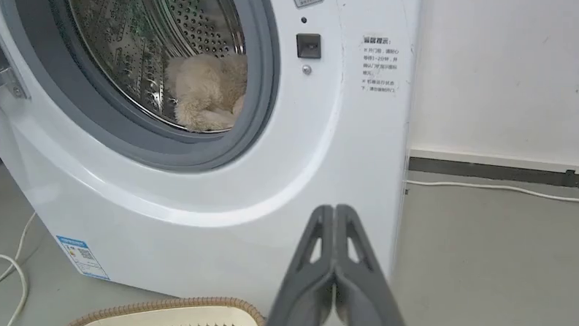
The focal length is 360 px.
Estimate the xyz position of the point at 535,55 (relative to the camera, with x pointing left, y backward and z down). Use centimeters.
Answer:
(-52.5, -75.7, -23.1)

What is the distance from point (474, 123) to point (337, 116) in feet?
2.09

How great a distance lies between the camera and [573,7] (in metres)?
0.69

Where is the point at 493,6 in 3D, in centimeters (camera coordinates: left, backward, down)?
(-41.7, -74.7, -31.8)

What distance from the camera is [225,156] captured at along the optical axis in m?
0.48

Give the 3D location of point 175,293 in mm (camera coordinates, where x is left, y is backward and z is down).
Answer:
(220, -683, 249)

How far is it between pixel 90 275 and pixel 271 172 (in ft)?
1.76

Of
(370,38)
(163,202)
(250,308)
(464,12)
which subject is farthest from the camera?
(464,12)

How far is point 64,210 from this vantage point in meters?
0.65

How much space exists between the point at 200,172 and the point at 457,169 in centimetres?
71.0

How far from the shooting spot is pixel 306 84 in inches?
15.50

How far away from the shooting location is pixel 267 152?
0.46 meters

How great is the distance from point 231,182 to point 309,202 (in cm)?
12.1

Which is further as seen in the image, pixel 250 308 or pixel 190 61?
pixel 190 61

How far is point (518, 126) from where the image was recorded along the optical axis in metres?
0.83

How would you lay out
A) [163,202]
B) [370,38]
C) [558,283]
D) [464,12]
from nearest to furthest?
[370,38]
[163,202]
[558,283]
[464,12]

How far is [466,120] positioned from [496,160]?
13.2 centimetres

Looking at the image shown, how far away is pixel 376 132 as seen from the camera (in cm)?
36.9

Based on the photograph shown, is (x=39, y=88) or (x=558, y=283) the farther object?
(x=558, y=283)

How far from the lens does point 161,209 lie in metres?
0.57

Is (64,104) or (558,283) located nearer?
(64,104)

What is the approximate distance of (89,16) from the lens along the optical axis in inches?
23.05

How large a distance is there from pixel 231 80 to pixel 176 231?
0.856 feet
